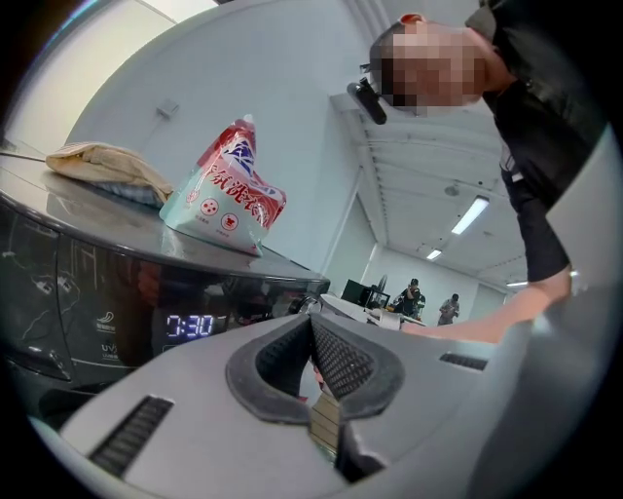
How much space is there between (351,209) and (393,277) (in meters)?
3.63

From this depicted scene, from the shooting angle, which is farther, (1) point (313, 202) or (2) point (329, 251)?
(2) point (329, 251)

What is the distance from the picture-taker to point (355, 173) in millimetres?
1989

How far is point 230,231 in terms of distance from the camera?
191mm

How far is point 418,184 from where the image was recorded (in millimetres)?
2053

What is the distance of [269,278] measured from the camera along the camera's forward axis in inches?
6.15

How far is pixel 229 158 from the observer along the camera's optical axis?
0.19m

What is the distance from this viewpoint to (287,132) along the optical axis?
0.93m

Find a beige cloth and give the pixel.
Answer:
(107, 166)

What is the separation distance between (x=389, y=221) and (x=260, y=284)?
443.5cm

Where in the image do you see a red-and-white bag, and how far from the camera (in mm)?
[226,190], 181 mm

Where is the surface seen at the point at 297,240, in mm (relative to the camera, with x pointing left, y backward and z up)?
(126, -1398, 53)

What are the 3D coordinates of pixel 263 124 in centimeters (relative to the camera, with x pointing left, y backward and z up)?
(30.4, -76.7, 78.3)

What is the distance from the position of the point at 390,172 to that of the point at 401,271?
3894mm

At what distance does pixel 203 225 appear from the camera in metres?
0.17

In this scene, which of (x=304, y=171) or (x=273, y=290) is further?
(x=304, y=171)

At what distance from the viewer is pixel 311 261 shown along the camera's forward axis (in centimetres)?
172.6

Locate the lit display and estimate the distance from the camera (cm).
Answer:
[191,325], 9.0 cm

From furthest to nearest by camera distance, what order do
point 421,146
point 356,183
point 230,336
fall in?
point 356,183 → point 421,146 → point 230,336

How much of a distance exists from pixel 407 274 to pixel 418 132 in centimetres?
471.5
